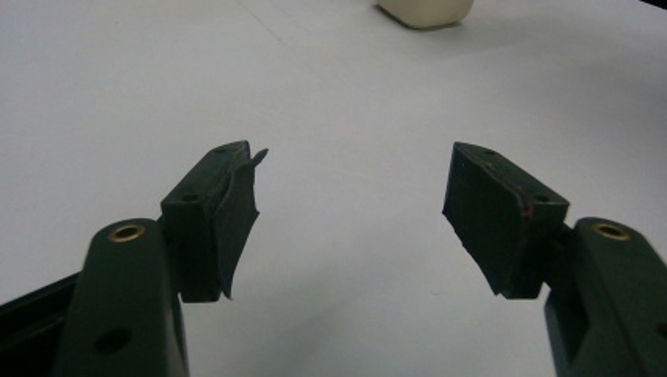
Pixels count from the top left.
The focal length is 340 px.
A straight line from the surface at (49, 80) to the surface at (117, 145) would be 0.084 meters long.
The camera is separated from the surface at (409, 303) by 0.143 meters.
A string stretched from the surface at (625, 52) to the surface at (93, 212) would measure 0.477 meters.
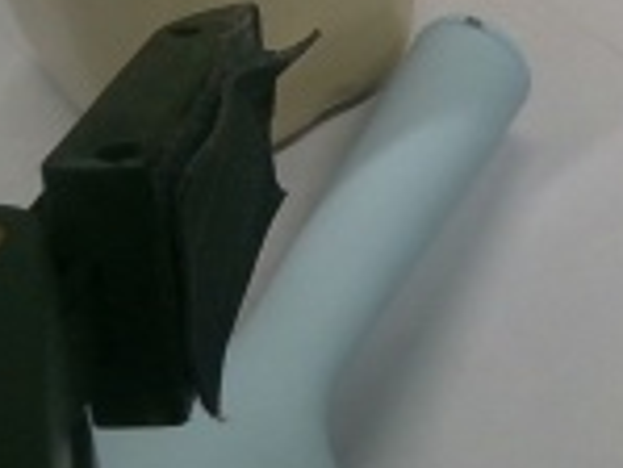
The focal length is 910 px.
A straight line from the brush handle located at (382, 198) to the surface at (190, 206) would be 0.102 meters long.
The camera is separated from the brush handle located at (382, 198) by 0.180 meters.
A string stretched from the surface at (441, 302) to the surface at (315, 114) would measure 0.056 meters.
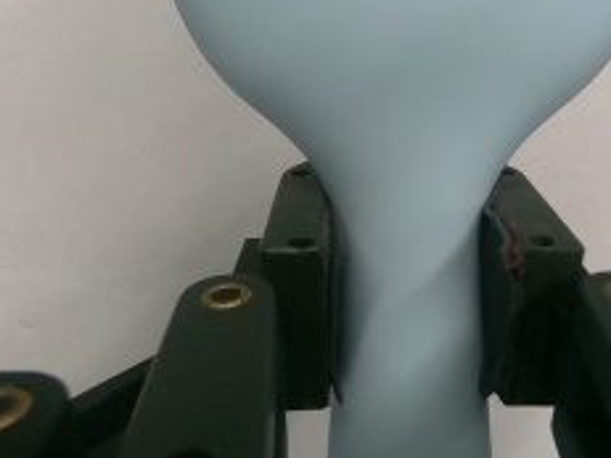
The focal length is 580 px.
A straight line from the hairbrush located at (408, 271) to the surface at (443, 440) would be 0.026 meters long.
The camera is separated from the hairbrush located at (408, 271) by 0.087 meters.
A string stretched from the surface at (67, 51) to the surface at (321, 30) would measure 0.133 meters.
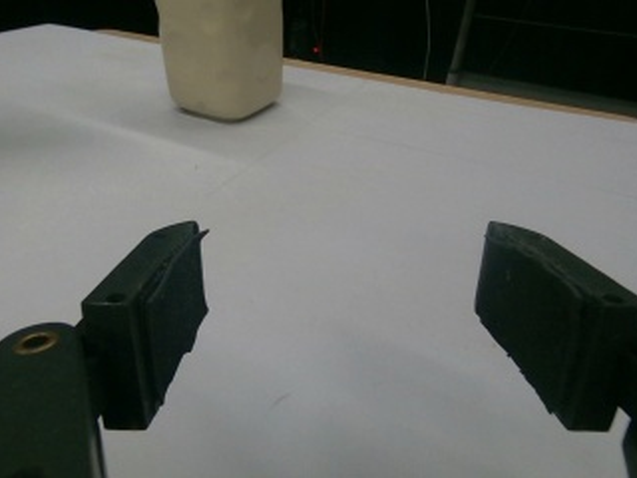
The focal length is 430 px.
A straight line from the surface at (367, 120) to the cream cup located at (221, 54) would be 0.132 meters long.
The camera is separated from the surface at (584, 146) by 0.348 meters.
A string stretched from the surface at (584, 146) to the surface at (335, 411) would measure 0.314 meters.
